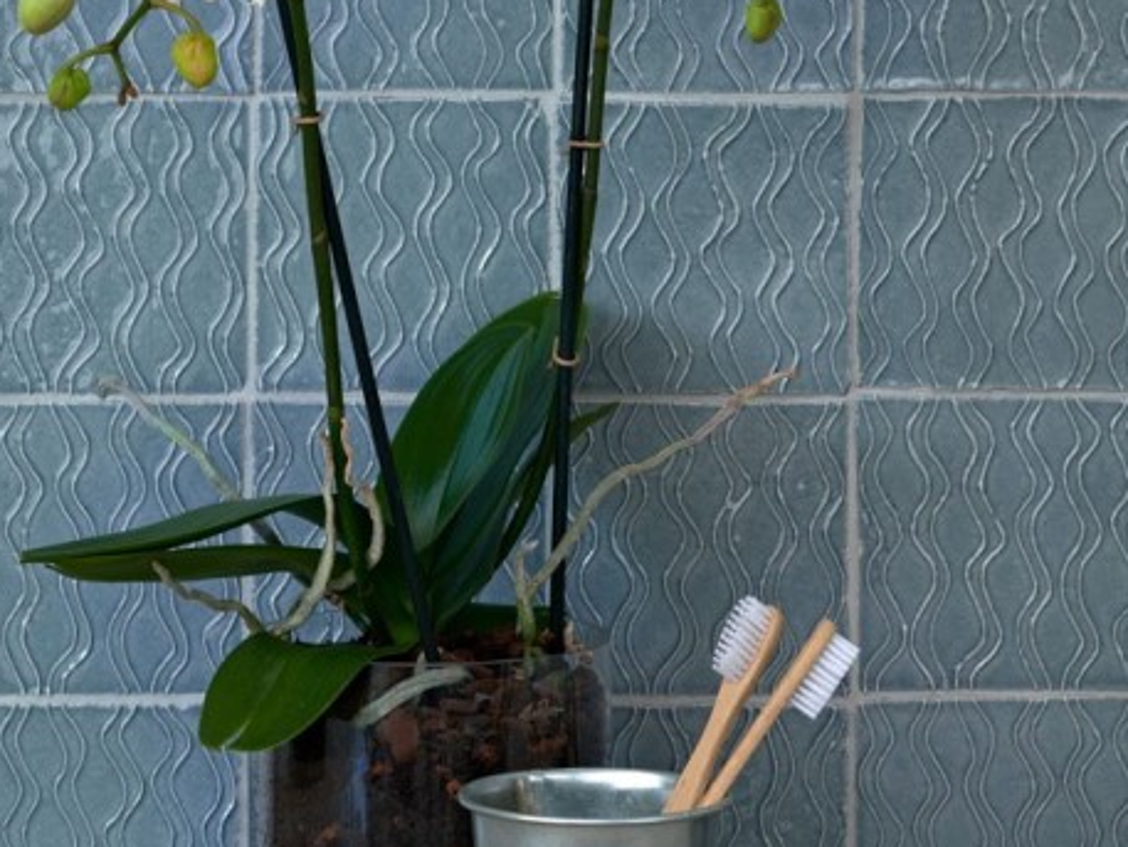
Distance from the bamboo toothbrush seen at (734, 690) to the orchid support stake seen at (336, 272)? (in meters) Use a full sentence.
From the orchid support stake seen at (336, 272) to the bamboo toothbrush seen at (734, 690) it is 0.22 m.
